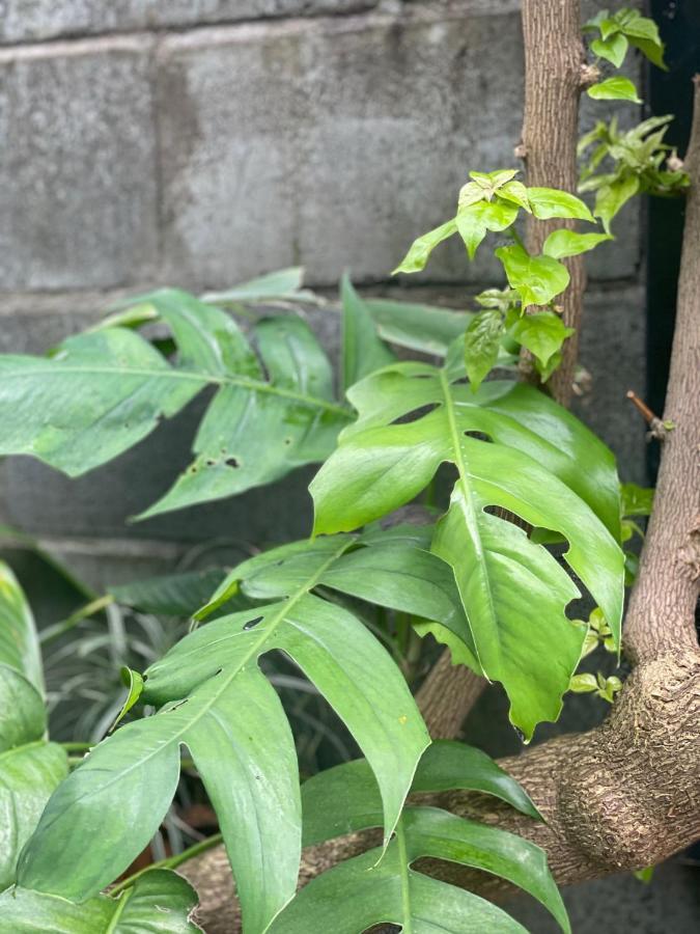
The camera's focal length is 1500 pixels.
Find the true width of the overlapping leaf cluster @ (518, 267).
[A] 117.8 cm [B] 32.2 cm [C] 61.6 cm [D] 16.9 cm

D

